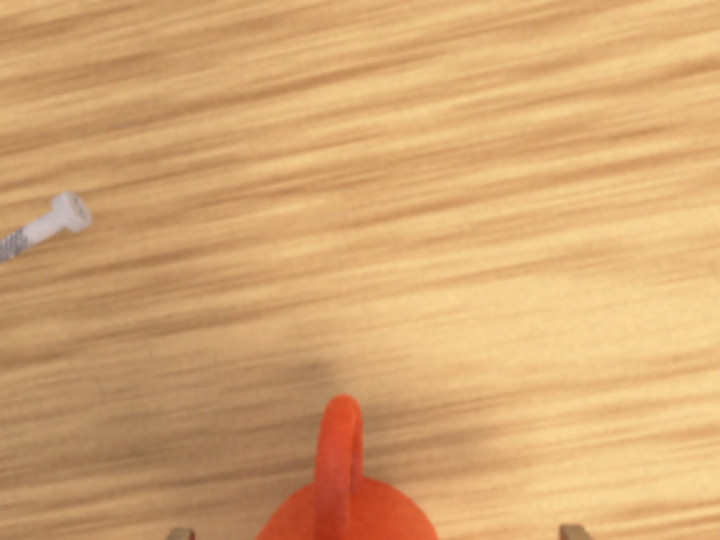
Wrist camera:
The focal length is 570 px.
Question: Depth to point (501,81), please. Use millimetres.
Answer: It's 228 millimetres away.

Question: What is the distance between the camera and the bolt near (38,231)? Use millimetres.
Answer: Close to 224 millimetres.

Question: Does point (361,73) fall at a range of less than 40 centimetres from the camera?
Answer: yep

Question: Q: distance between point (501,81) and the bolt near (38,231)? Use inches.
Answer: It's about 7.5 inches.

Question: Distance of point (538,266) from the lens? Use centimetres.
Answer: Its depth is about 21.9 centimetres.

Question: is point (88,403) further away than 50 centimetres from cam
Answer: nope

